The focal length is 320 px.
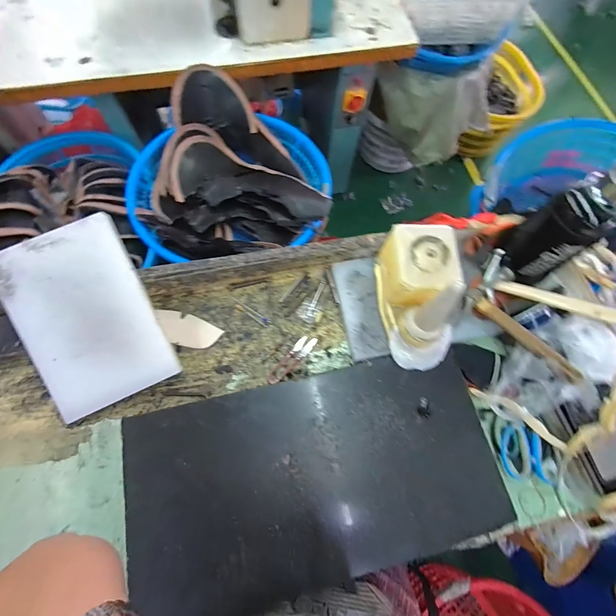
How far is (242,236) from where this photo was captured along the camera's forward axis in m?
0.908

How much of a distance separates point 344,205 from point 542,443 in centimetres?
130.4

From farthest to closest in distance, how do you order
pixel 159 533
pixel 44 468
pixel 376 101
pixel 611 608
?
pixel 376 101 → pixel 611 608 → pixel 44 468 → pixel 159 533

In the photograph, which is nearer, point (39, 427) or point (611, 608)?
point (39, 427)

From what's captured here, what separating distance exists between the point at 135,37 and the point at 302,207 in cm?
70.0

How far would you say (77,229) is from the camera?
1.696 feet

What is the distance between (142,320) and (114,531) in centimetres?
33.3

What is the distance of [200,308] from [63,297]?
0.217 m

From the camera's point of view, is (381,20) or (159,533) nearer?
(159,533)

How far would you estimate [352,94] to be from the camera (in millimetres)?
1063

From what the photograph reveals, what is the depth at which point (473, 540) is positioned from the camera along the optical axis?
1.630 feet

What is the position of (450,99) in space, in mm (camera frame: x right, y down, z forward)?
(522, -762, 1167)

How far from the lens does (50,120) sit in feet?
4.234

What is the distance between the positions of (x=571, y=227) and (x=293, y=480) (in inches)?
24.12

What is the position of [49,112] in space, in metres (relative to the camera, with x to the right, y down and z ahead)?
(-1.036, -0.783, 1.269)

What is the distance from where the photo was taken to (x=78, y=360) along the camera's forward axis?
52.7 centimetres

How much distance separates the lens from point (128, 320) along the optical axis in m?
0.535

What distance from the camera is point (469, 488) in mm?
512

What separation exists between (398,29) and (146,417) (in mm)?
1223

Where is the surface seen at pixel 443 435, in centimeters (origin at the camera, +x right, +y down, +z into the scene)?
(23.1, 21.8, 53.6)

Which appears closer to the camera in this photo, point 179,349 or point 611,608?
point 179,349

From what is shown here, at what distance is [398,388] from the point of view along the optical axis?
1.841ft

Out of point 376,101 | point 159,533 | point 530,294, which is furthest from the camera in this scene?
point 376,101
